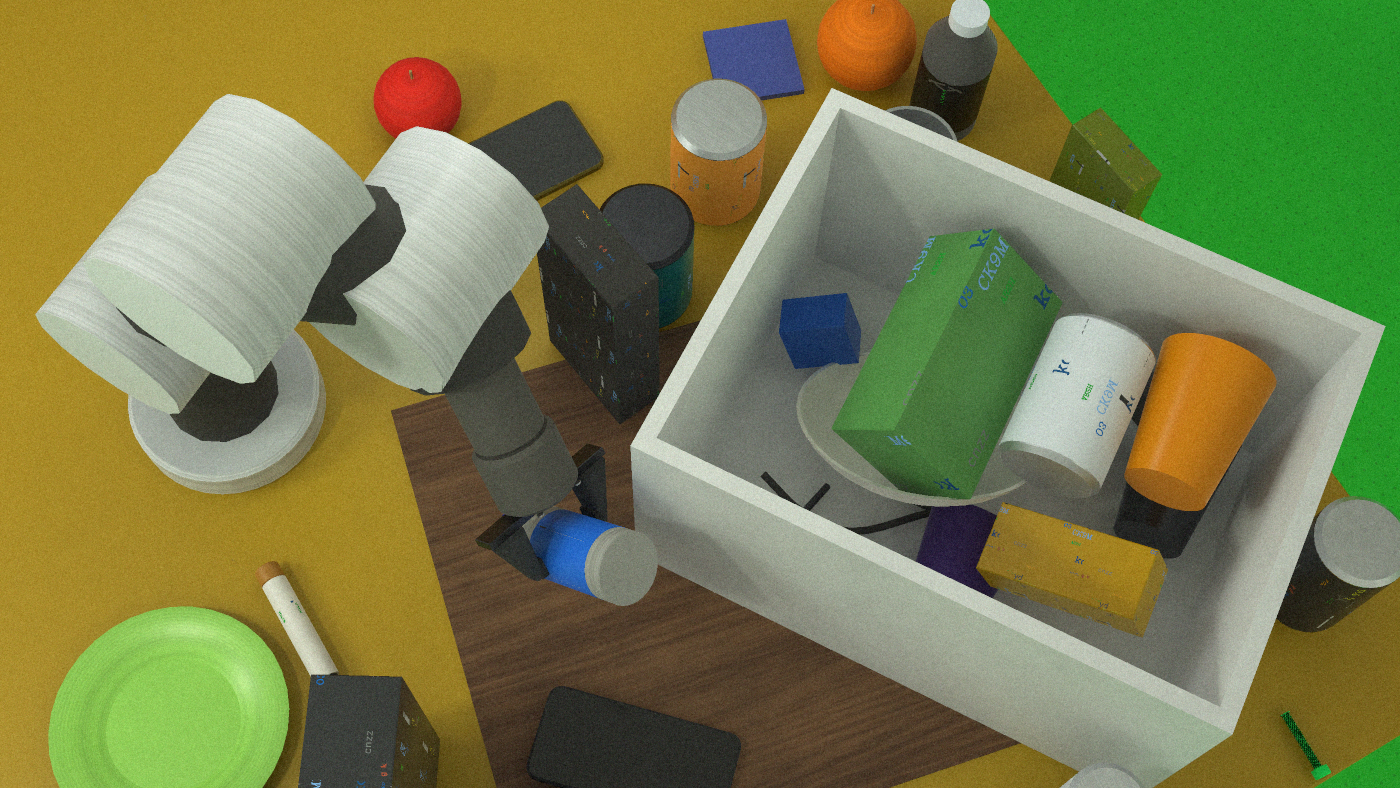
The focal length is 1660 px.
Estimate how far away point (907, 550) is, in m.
1.244
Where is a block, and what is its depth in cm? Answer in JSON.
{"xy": [820, 330], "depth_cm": 123.9}
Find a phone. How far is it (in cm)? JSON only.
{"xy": [626, 746], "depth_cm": 117.7}
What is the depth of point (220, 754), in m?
1.175
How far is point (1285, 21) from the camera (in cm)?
249.4
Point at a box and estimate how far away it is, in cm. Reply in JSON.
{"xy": [1105, 166], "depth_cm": 129.3}
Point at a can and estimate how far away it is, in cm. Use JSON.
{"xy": [718, 150], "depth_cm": 125.8}
